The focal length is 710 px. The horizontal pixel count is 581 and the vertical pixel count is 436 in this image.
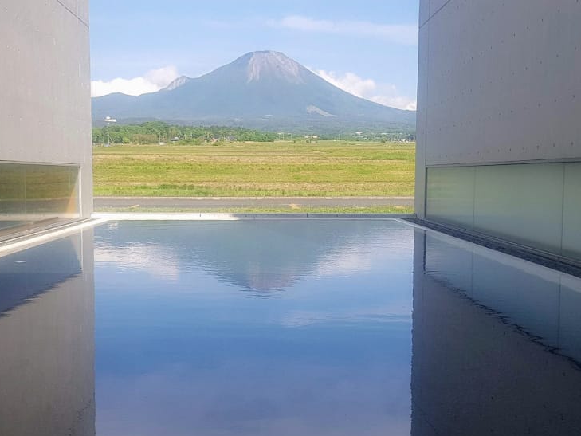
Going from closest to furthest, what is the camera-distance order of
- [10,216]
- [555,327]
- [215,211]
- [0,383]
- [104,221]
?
1. [0,383]
2. [555,327]
3. [10,216]
4. [104,221]
5. [215,211]

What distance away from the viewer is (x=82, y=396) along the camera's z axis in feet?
14.0

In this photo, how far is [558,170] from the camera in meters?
10.3

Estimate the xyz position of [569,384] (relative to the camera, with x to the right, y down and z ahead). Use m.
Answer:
(1.80, 1.08, 4.67)

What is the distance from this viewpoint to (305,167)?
45.8m

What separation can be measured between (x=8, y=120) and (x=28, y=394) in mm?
9141

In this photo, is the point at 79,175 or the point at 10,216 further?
the point at 79,175

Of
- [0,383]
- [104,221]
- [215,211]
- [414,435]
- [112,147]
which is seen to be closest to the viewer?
[414,435]

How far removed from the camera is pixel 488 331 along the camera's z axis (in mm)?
6164

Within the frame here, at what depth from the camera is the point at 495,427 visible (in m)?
3.87

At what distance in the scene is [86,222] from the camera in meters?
16.9

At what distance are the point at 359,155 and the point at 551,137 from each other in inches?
1865

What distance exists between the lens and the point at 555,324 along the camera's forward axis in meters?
6.42

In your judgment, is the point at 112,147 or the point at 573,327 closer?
the point at 573,327

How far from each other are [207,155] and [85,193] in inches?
1421

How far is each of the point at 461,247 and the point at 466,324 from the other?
6.04 m

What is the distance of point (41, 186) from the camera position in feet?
50.3

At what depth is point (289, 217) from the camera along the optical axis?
60.2ft

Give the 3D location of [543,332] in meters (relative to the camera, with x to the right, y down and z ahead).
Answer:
(2.14, 0.97, 6.11)

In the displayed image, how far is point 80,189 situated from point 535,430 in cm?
1536

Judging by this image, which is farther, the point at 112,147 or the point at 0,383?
the point at 112,147

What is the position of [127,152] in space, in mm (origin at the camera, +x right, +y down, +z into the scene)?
(-13500, -5397, 58654)

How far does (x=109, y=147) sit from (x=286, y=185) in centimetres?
3997
